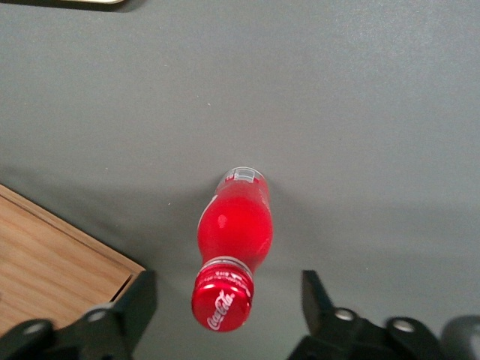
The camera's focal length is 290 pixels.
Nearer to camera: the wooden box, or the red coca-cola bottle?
the red coca-cola bottle
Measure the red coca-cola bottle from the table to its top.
about 182 mm
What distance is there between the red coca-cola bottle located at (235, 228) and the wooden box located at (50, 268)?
about 184 mm
